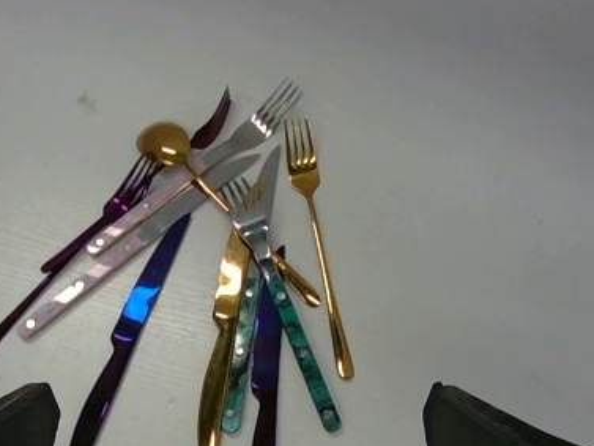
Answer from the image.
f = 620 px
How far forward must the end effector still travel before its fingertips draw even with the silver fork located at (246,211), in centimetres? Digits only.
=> 29.3
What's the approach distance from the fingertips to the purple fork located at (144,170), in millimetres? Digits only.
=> 331
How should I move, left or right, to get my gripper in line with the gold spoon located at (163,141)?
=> left
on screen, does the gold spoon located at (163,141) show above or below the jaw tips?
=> Above.
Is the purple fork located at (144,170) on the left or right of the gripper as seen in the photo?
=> left
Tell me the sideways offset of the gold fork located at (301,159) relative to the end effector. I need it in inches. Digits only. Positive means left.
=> -2.0
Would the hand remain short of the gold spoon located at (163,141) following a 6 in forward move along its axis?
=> Yes.
